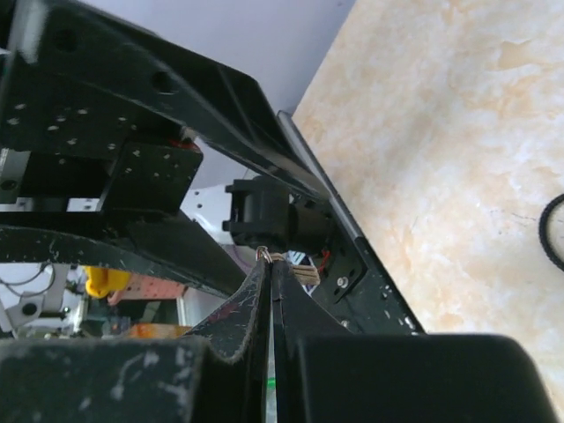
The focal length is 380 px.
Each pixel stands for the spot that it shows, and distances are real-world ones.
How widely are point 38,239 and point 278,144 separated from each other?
0.111m

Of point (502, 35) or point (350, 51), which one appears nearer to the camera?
point (502, 35)

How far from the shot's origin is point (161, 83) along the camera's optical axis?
143mm

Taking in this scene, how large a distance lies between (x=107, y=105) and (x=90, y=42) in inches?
1.23

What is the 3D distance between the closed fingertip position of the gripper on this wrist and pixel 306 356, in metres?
0.115

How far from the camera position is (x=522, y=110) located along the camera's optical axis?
33.5 cm

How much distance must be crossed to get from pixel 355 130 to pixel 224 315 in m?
0.479

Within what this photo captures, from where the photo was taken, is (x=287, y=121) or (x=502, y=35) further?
(x=287, y=121)

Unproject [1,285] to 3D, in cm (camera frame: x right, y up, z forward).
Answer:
(-48.1, -12.6, 64.9)

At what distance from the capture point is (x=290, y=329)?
0.079 metres

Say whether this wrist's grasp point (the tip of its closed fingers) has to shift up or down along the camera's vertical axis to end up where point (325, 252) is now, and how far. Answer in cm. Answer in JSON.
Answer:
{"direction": "down", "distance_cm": 3.4}

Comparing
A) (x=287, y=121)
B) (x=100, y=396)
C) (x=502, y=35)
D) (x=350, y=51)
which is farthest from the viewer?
(x=287, y=121)

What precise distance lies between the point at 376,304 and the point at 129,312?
3.542 m

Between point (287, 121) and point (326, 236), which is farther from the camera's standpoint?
point (287, 121)

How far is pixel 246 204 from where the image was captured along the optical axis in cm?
45.5

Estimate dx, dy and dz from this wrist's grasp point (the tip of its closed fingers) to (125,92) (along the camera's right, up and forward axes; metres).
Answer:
(-0.054, 0.065, -0.009)

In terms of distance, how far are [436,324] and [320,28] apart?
0.530 meters

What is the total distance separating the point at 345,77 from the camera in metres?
0.585

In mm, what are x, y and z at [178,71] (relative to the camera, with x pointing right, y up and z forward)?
(-39, 52, 143)

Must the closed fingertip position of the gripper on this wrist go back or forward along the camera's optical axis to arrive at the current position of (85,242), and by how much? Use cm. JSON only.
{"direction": "forward", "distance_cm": 1.9}

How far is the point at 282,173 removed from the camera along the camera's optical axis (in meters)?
0.156

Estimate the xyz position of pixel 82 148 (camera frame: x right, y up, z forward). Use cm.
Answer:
(-8.4, 2.6, 16.0)

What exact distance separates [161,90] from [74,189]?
0.236 feet

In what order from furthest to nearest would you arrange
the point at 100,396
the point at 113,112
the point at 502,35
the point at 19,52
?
the point at 502,35, the point at 113,112, the point at 19,52, the point at 100,396

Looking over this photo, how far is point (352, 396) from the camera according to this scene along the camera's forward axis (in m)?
0.031

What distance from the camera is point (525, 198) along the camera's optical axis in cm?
31.7

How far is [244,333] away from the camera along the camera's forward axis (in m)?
0.077
